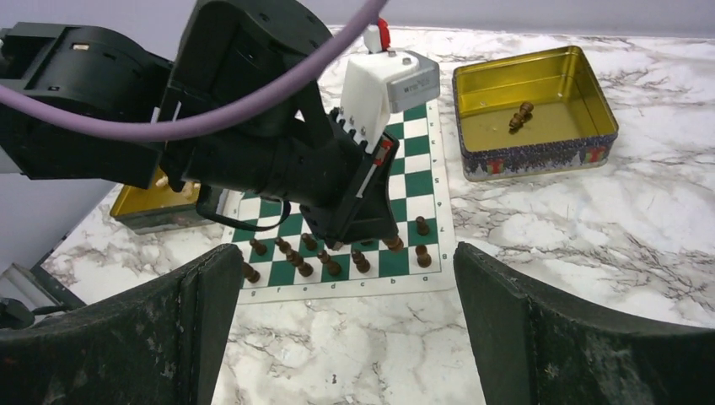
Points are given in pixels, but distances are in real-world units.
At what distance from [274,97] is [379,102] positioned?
108mm

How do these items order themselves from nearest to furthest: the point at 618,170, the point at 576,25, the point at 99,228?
1. the point at 618,170
2. the point at 576,25
3. the point at 99,228

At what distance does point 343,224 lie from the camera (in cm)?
28.0

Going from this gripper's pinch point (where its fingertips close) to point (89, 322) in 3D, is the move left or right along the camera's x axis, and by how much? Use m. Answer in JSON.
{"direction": "left", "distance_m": 0.048}

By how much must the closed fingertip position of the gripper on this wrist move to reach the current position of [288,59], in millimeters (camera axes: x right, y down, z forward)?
(-29, -89, 26)

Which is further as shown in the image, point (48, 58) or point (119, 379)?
point (48, 58)

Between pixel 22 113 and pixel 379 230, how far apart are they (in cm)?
25.6

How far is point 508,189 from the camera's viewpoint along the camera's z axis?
0.457 m

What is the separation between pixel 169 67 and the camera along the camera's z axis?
0.229 meters

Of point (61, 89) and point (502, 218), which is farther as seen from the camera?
point (502, 218)

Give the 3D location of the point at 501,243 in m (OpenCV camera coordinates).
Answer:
(0.163, 0.044, 0.421)

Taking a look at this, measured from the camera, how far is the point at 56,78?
16.9cm

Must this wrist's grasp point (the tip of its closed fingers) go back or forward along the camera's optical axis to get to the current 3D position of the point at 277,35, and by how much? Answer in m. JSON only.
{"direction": "forward", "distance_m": 0.022}

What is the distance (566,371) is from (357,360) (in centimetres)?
35.4

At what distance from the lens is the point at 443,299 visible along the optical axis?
40.3 cm

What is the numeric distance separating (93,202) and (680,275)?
934mm

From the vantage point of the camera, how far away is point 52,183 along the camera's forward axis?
26.31 inches

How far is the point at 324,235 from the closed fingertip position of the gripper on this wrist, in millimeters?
137

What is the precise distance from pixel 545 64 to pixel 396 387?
466mm

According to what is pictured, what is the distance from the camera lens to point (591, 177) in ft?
1.426

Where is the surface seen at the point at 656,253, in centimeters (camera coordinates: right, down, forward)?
(30.2, 5.0, 36.8)

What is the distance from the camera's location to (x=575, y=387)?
0.214 ft

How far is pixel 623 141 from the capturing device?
45.0 centimetres

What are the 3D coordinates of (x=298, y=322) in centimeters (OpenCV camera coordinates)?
(-7.3, 14.1, 43.7)

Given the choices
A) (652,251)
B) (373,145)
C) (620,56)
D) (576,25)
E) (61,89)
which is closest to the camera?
(61,89)

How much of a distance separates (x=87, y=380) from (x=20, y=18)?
77.5 centimetres

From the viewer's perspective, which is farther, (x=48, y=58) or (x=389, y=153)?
(x=389, y=153)
